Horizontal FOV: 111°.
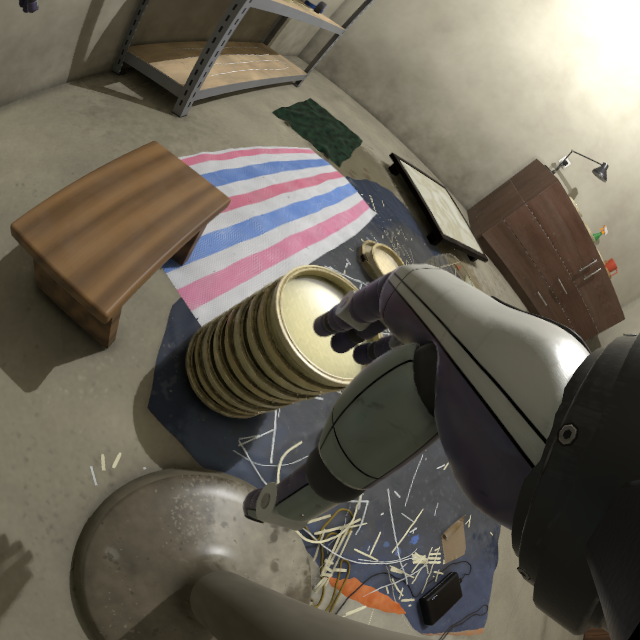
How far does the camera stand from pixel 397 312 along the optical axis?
10.7cm

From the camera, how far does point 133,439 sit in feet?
1.404

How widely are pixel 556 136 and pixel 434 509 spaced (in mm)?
2678

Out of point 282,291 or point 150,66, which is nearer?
point 282,291

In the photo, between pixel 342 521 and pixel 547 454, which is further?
pixel 342 521

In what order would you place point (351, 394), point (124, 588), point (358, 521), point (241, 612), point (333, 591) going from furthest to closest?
point (358, 521)
point (333, 591)
point (124, 588)
point (241, 612)
point (351, 394)

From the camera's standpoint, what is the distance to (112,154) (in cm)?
62.2

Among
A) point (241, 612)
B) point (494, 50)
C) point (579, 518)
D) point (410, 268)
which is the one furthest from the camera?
point (494, 50)

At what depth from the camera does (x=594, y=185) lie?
6.254ft

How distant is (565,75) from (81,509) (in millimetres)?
3183

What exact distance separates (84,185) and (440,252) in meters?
1.531

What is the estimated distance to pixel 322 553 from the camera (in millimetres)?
510

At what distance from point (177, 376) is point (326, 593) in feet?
1.621

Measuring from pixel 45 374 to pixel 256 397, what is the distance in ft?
1.125

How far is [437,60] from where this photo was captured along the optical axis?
1765 millimetres

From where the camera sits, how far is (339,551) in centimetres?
53.5

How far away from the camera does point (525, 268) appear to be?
6.958ft

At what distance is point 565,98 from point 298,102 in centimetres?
202.5

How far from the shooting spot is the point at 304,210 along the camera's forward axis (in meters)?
0.979

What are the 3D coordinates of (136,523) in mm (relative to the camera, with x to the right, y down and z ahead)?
(-246, 273, 335)

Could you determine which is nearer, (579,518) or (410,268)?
(579,518)

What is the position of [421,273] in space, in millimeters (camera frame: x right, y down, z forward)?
(35, -16, 110)

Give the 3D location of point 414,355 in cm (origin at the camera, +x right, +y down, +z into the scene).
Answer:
(2.5, 0.9, 8.5)
